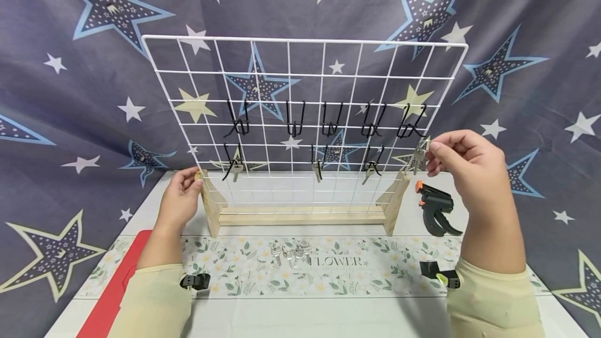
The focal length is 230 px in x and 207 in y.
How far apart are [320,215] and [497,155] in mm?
412

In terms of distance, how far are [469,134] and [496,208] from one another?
11.0 cm

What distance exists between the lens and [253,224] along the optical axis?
1.973ft

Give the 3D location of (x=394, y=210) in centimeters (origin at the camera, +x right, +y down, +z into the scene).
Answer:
(21.5, 11.4, 55.4)

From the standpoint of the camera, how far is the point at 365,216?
61.5 centimetres

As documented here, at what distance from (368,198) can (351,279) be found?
21.0 centimetres

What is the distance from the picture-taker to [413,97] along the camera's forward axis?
619 mm

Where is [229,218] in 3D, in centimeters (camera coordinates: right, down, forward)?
(-20.5, 14.7, 60.5)

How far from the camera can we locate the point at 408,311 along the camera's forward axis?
45.0 centimetres

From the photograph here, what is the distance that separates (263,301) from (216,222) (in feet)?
0.78

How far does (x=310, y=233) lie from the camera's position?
0.60 metres

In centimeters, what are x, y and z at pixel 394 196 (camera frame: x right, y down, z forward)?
(21.3, 7.5, 54.8)

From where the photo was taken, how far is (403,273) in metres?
0.51

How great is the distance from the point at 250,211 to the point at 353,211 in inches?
10.81

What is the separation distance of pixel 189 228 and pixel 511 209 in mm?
661

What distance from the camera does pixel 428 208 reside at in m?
0.65

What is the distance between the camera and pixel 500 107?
61.7 cm

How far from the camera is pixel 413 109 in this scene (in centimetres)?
62.9
